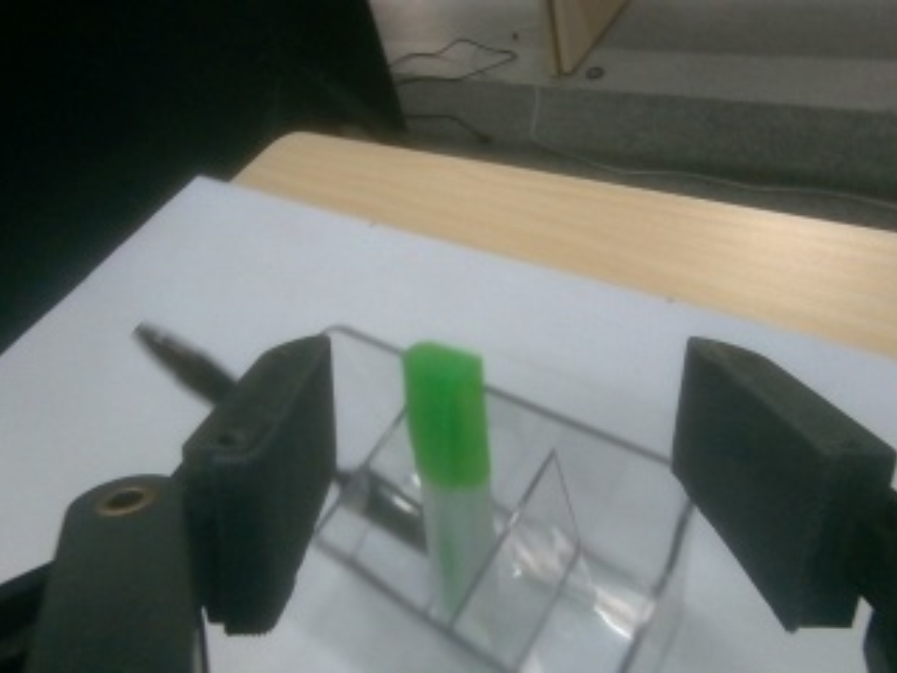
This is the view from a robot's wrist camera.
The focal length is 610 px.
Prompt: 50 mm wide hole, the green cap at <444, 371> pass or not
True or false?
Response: true

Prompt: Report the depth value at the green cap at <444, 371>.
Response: Close to 166 mm.

